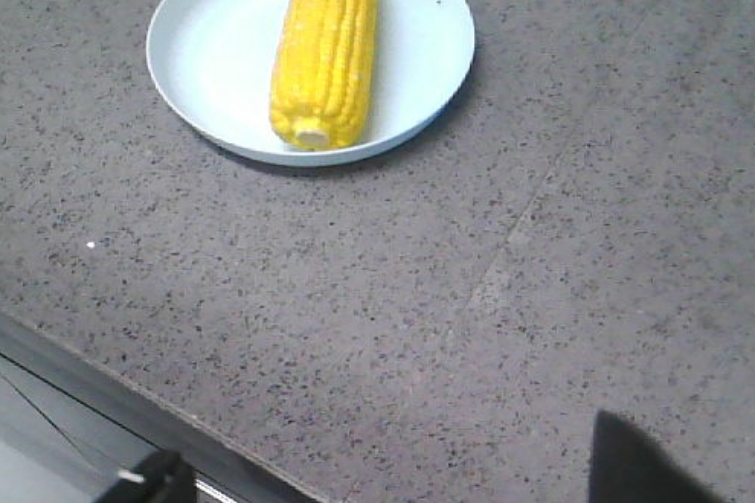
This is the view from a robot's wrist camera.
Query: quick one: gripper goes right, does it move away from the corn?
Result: Yep.
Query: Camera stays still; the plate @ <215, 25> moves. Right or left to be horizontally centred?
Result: Right.
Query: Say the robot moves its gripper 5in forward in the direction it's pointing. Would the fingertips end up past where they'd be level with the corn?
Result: Nope.
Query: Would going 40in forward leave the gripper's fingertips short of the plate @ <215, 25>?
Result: Nope.
